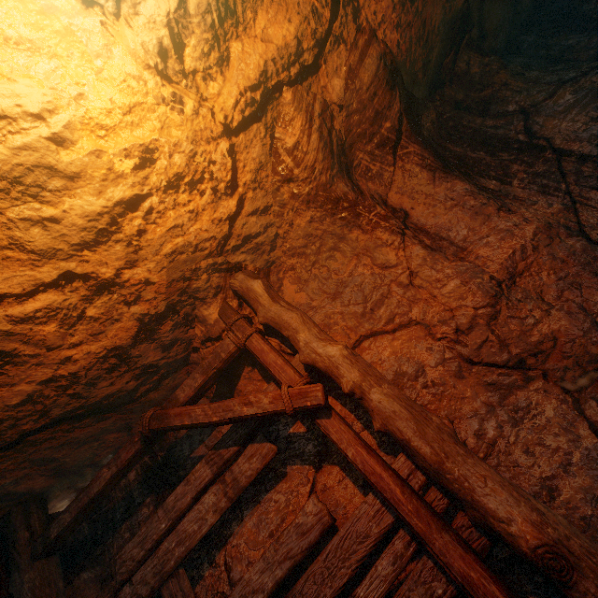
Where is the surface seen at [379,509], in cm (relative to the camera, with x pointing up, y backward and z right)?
(-159, -225, 61)

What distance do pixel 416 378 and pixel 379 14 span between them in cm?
373

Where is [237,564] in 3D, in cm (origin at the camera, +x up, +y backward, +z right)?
(-232, -261, -53)

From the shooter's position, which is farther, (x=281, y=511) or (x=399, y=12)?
(x=399, y=12)

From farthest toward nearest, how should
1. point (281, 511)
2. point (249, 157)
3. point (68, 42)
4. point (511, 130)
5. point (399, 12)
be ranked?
point (511, 130) > point (399, 12) > point (249, 157) > point (281, 511) > point (68, 42)

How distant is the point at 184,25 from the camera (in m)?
2.16

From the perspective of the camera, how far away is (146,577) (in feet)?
8.56

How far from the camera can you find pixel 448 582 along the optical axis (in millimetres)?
1939

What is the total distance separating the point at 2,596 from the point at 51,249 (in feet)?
11.1

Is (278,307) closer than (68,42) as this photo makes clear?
No

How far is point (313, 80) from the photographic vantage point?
299cm

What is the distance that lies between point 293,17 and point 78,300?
3.07m

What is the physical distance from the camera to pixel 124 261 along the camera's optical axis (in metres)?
2.63

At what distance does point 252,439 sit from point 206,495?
24.6 inches

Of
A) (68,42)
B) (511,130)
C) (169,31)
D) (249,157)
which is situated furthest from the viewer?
(511,130)

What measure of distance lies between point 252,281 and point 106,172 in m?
1.69

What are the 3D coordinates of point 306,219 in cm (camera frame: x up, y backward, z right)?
(97, -363, 10)

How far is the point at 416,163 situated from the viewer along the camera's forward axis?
366 cm

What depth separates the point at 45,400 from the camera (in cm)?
278

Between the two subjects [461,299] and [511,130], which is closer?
[461,299]

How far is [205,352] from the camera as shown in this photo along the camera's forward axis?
364cm

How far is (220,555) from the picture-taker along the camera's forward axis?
2771 mm

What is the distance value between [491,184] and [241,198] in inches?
123
